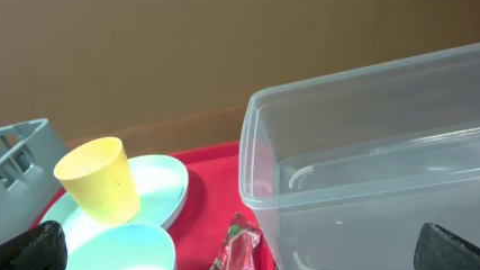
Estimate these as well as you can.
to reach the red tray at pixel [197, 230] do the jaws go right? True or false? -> false
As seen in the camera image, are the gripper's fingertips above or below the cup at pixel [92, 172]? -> below
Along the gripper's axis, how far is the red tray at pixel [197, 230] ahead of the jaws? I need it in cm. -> about 21.8 cm
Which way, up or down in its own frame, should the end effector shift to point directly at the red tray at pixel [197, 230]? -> down
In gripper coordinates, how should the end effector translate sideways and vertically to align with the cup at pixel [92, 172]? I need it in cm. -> 15.0 cm to the left, 14.2 cm down
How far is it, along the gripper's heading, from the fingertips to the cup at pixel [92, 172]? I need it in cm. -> about 23.2 cm
